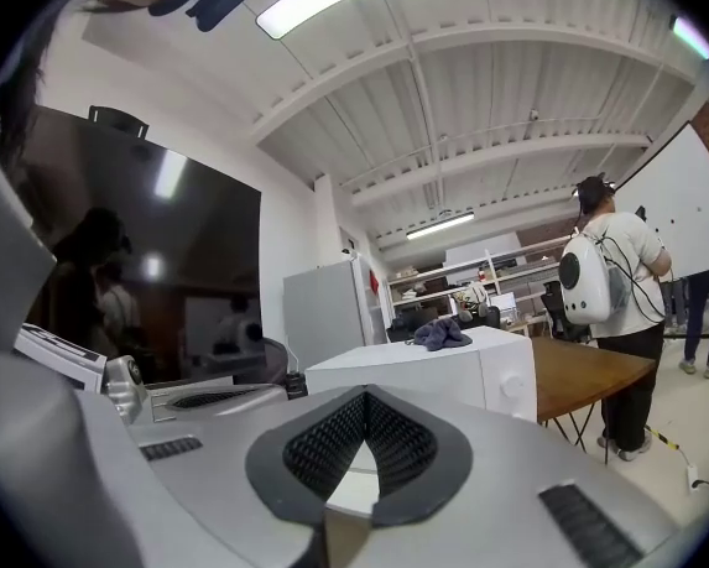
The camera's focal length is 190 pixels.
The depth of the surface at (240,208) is 24.2 in.
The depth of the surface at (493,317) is 59.9 in.
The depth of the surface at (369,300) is 42.7 in.
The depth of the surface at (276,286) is 48.2 in.
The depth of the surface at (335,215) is 75.3 in.
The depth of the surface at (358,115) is 55.6 in.
